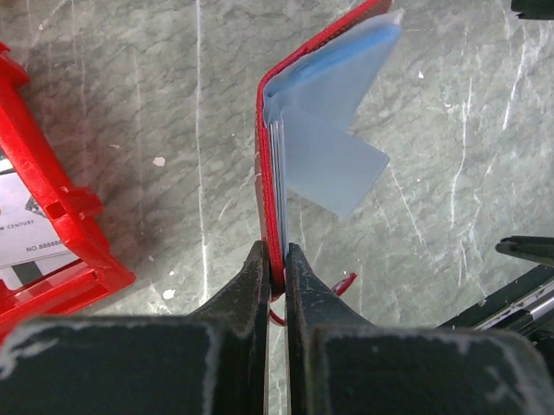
### dist point (300,261) to point (53,136)? (Unit: millimetres)
206mm.

### Report the depth value at point (53,136). (Unit: millimetres)
238mm.

### Need depth of point (133,69) from the camera. (Unit: millimetres)
247mm.

### which one is more distant point (300,261) or point (184,6)
Point (184,6).

### Is point (180,259) further back in the scene than point (3,102)? Answer yes or no.
Yes.

### Camera distance of point (276,232)? (Unit: millimetres)
120mm.

### How far would I have to move to get from point (184,6) to point (3,102) in a straight line? (Unit: millimetres)
140mm.

